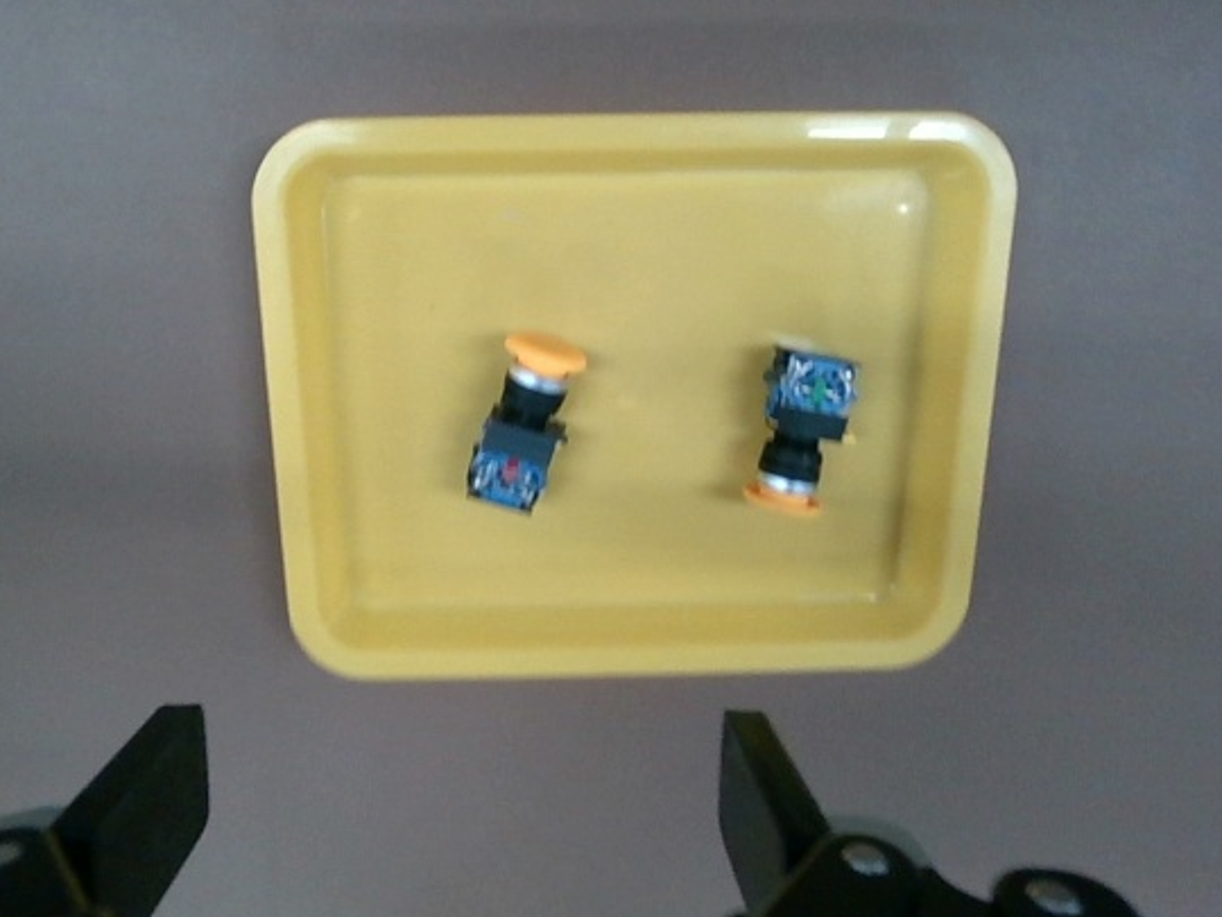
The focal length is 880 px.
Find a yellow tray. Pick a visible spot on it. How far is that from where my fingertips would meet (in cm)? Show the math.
Where the fingertips would meet: pixel (473, 730), depth ≈ 16.4 cm
Yellow tray: pixel (388, 270), depth ≈ 41.4 cm
Ahead = object depth - fingertip depth = 41.4 - 16.4 = 25.0 cm
Right of the fingertips ≈ -5.7 cm
Down from the fingertips ≈ -12.6 cm
Distance = sqrt(ahead^2 + right^2 + down^2) = sqrt(25.0^2 + (-5.7)^2 + (-12.6)^2) = 28.6 cm
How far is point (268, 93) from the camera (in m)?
0.393
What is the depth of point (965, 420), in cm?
41.4
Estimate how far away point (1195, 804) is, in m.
0.487
